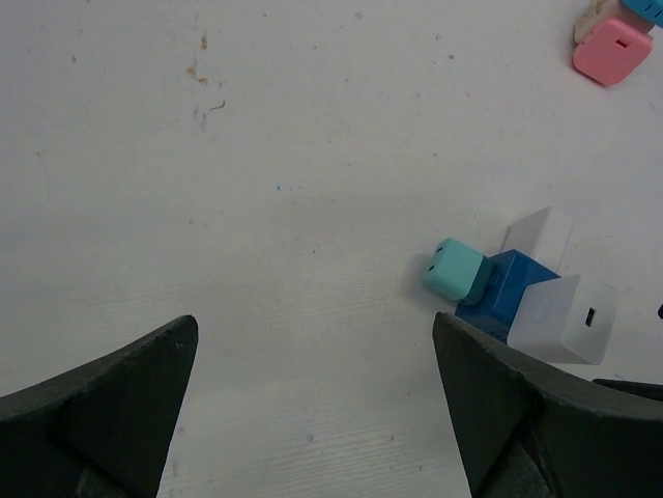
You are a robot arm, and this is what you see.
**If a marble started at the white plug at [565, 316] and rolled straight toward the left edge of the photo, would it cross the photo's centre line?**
yes

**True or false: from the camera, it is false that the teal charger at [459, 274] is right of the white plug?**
true

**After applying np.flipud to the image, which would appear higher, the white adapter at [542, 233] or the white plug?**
the white plug

